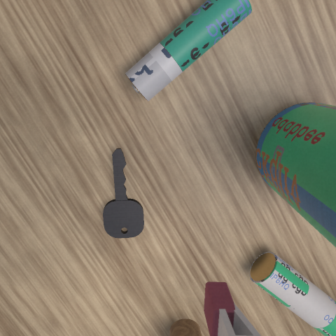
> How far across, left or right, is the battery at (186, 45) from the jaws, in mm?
42 millimetres to the right
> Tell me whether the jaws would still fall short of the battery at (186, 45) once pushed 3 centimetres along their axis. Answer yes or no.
yes
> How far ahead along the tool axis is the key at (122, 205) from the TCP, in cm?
8.2 centimetres
